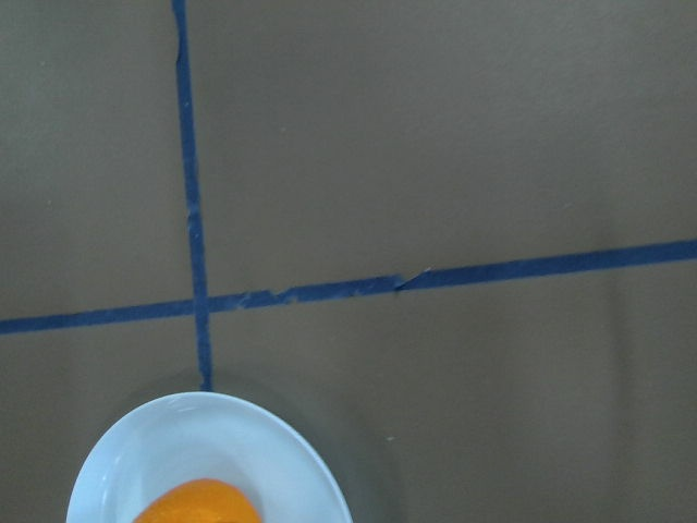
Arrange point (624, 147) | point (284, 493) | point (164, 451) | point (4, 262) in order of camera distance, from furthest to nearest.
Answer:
point (4, 262)
point (164, 451)
point (284, 493)
point (624, 147)

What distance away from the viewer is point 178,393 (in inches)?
11.58

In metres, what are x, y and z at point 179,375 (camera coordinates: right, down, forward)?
(-0.107, 0.073, 0.317)

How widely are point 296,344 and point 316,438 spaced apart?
0.055m

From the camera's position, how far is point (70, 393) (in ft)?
1.101

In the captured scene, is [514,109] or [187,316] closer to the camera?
[514,109]

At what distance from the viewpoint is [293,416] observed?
0.296 meters

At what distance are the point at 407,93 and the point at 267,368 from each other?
0.182m

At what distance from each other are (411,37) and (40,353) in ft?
1.043

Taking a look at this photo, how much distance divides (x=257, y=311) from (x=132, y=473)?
132 mm

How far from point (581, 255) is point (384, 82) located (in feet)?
0.482

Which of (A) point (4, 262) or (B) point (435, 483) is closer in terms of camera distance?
(B) point (435, 483)

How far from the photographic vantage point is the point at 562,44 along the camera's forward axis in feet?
0.896

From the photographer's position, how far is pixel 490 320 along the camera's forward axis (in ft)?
0.896

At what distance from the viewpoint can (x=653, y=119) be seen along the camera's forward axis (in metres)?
0.260

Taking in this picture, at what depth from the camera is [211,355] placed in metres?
0.312

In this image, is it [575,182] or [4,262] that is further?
[4,262]

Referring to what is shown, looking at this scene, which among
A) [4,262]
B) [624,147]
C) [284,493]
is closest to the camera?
[624,147]

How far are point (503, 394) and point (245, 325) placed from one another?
154mm

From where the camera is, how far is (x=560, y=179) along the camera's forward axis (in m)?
0.269

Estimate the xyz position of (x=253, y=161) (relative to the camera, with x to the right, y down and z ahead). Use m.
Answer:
(-0.060, -0.061, 0.314)

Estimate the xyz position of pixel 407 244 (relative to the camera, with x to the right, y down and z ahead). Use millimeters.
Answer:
(33, -9, 287)

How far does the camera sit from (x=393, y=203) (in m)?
0.290
